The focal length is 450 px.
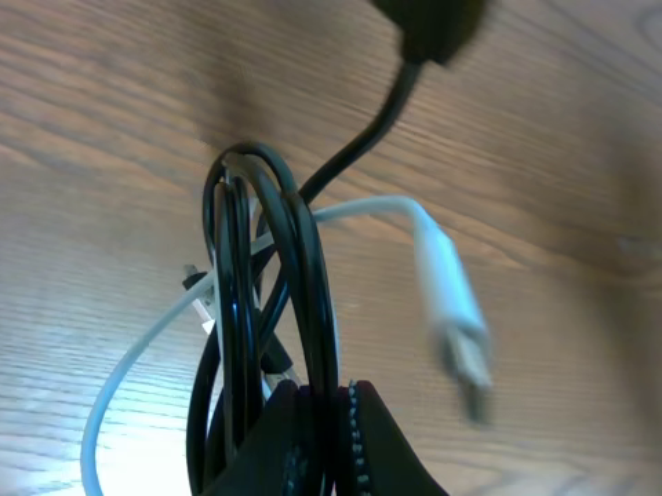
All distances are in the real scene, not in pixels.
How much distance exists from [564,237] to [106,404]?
38.9cm

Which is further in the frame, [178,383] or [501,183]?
[501,183]

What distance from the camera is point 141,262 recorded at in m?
0.28

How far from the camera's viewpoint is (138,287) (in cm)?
28.2

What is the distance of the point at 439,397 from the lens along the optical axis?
1.195ft

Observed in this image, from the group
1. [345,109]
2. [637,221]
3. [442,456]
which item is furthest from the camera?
[637,221]

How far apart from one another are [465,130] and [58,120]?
29.0 centimetres

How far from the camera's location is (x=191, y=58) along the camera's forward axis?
0.29 m

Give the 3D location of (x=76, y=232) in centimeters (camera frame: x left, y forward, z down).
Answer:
(15.4, 26.9, -1.0)

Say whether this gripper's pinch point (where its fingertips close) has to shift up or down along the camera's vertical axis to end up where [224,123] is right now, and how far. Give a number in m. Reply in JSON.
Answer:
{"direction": "up", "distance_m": 0.117}

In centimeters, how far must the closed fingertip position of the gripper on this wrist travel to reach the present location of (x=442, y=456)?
31.9

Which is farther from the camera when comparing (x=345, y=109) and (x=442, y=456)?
(x=442, y=456)

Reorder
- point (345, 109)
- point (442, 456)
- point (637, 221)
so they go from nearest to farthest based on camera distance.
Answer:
1. point (345, 109)
2. point (442, 456)
3. point (637, 221)

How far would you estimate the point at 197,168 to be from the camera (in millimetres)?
292

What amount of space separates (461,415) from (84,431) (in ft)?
0.92

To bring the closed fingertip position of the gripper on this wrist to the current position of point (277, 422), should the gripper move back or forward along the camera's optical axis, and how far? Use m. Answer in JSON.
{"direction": "back", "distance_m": 0.021}

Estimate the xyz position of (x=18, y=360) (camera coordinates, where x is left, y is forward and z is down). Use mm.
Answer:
(184, 261, 66)

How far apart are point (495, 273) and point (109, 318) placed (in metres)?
0.30

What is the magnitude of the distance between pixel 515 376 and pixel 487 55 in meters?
0.27

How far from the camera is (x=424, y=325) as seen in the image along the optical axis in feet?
1.17

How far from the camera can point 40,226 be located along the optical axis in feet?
0.86

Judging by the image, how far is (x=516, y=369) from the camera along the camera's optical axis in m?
0.39

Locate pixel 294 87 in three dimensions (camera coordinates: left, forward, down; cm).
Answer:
(2.6, 31.3, -11.2)

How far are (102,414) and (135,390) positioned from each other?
23mm

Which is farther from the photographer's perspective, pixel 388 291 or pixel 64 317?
pixel 388 291

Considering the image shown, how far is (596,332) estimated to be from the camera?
16.67 inches

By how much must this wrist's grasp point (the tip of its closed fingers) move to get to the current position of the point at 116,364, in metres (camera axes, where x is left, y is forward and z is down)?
(0.133, 0.184, 0.039)
